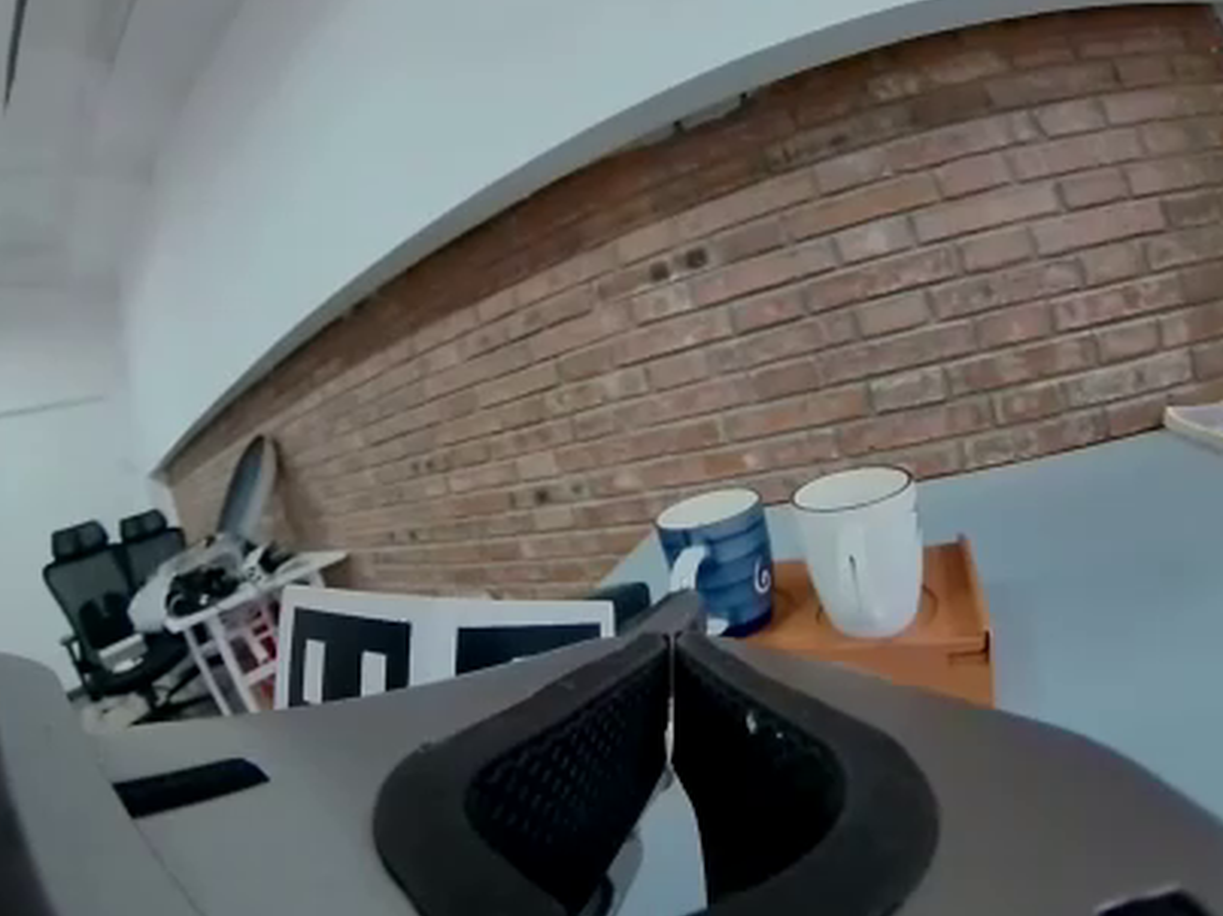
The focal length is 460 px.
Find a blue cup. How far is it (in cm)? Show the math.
Pixel: (714, 541)
Edges: (673, 575), (768, 554)
Size in pixels = sqrt((768 - 673)**2 + (575 - 554)**2) = 97 px
True size ~ 6.7 cm
Distance from the camera = focal length * true size / size in pixels = 460 * 6.7 / 97 = 31.8 cm
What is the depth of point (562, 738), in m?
0.069
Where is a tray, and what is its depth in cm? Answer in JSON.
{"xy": [942, 653], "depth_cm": 22.3}
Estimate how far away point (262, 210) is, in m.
1.043
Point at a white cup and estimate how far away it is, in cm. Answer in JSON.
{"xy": [854, 517], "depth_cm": 24.1}
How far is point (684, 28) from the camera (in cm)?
54.5
